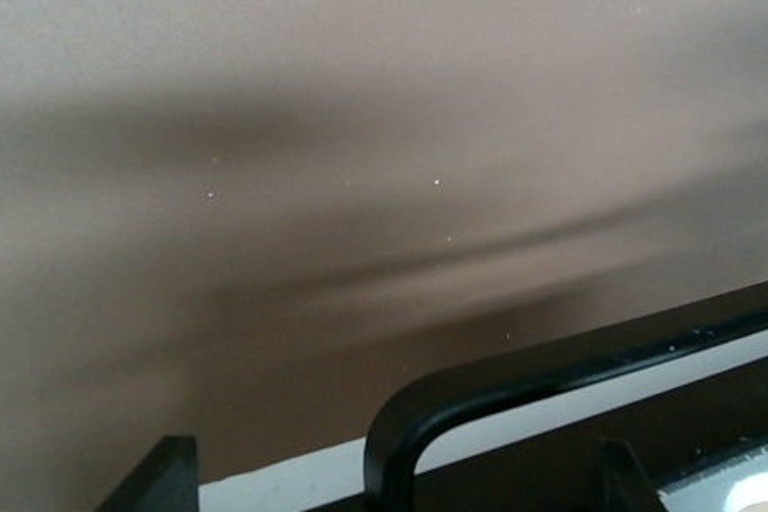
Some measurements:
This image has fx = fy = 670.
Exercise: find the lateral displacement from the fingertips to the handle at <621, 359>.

right 2.2in

